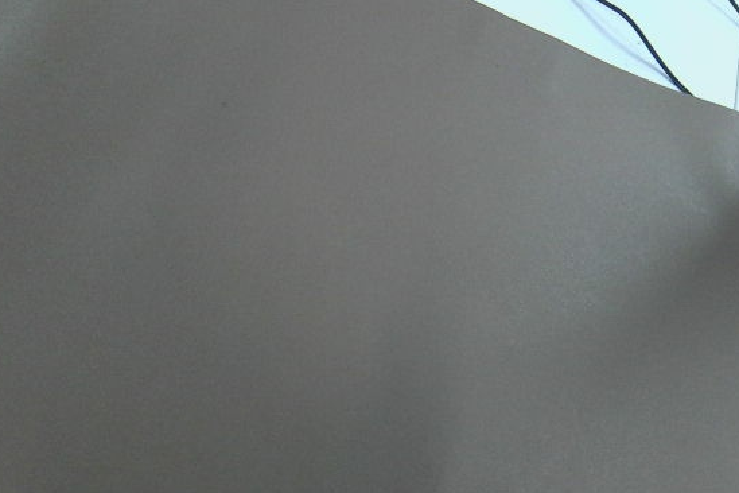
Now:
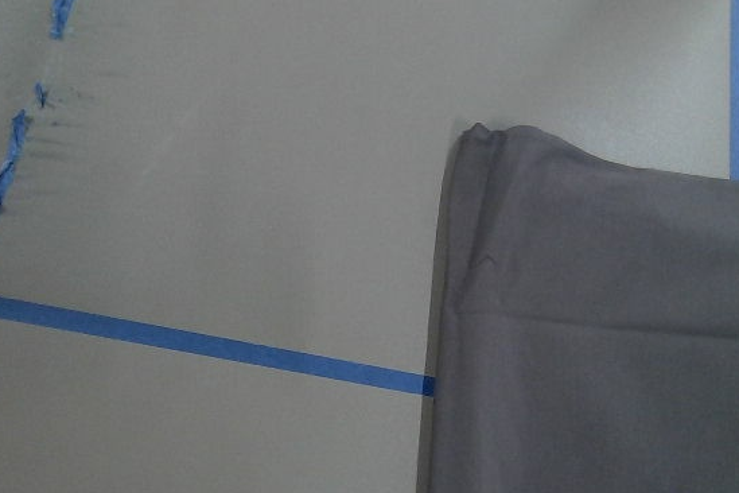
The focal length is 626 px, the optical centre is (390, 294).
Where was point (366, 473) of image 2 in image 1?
out of view
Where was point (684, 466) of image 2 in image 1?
out of view
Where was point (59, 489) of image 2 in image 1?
out of view
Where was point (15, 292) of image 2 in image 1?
out of view
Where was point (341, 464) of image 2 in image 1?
out of view
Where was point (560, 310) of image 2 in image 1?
out of view
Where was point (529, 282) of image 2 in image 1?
out of view
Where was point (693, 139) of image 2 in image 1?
out of view
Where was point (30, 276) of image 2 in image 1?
out of view
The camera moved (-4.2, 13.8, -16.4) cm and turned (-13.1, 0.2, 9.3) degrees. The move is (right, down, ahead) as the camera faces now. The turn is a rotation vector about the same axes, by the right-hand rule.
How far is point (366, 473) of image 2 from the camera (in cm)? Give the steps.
In image 1: out of view, so can't triangulate
Estimated depth: about 30.3 cm
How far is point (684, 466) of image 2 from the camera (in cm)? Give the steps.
In image 1: out of view, so can't triangulate
Estimated depth: about 32.9 cm
